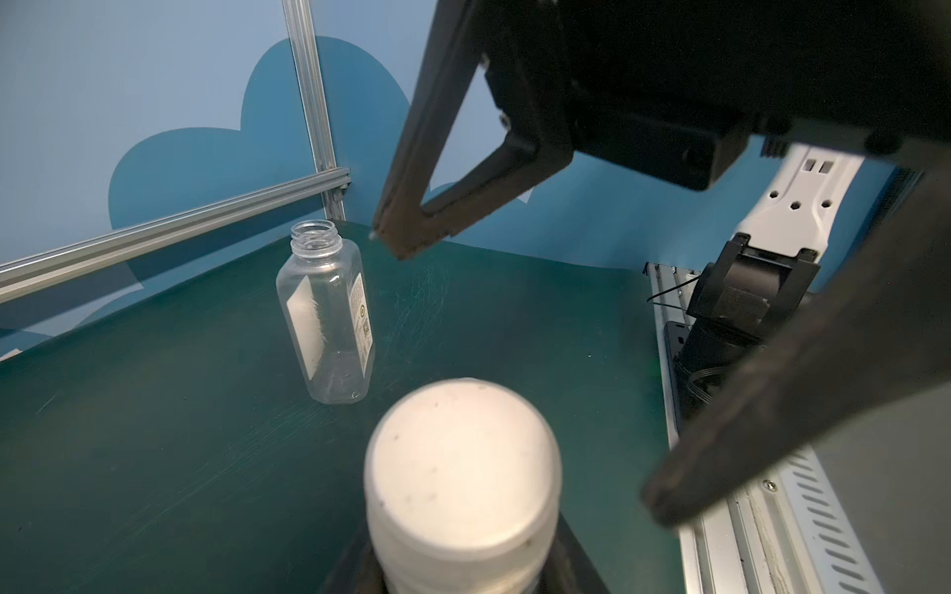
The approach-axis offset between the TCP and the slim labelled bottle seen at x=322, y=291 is 185 millimetres.
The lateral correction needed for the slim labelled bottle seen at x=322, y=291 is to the left.
